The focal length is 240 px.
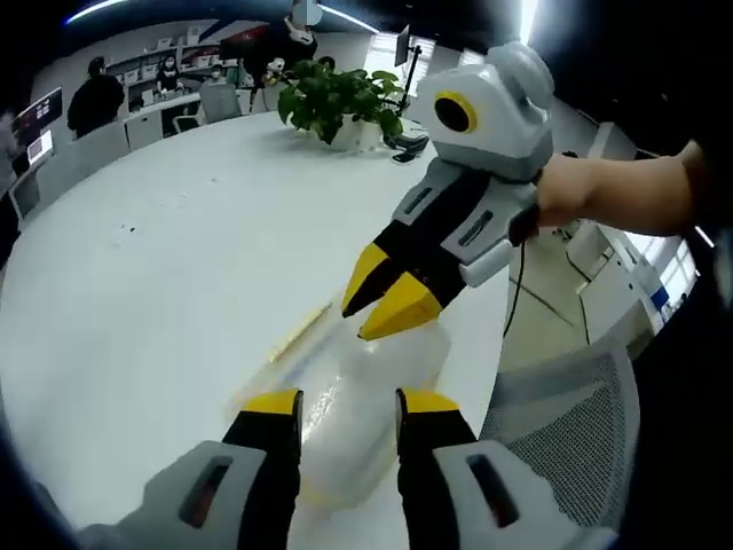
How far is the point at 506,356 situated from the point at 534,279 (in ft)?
3.59

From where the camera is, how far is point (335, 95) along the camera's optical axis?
0.48m

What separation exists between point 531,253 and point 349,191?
8.616 ft

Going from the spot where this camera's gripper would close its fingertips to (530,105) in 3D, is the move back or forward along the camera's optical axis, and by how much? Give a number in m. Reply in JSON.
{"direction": "back", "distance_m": 0.039}

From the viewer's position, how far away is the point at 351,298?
6.25 inches

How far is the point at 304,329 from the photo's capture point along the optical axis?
250 mm

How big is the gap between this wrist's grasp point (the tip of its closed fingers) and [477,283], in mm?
81

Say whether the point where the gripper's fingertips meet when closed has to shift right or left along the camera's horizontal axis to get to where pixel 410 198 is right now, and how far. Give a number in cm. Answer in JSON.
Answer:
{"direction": "right", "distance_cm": 3.9}

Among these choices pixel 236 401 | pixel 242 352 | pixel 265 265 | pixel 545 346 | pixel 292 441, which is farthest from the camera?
pixel 545 346

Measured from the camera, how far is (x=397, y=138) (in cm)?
76.8

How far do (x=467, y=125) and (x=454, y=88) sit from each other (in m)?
0.02

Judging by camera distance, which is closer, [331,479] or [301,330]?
[331,479]

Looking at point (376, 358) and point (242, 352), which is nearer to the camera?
point (242, 352)

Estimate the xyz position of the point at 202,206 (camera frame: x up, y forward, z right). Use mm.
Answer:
(126, 355, -283)

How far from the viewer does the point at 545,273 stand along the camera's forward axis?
2.04 meters

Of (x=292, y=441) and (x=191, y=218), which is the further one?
(x=191, y=218)

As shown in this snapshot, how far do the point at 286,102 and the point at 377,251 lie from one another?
1.986 ft

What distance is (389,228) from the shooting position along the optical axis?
0.17 meters

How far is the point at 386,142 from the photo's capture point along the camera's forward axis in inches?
29.36

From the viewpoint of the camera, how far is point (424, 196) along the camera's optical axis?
0.16m

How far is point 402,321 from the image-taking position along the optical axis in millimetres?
131

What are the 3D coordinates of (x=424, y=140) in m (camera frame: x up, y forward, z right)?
(0.519, 0.793, 0.242)

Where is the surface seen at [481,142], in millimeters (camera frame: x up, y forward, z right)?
(77, 111, 70)

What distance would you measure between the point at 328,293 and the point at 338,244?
0.312 ft

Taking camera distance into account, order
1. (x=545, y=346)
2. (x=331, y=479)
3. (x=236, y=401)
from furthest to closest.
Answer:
(x=545, y=346) > (x=236, y=401) > (x=331, y=479)

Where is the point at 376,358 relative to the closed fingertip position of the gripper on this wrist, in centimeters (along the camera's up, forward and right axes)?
(-3.4, 12.1, 1.9)

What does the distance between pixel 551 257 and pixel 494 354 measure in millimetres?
3040
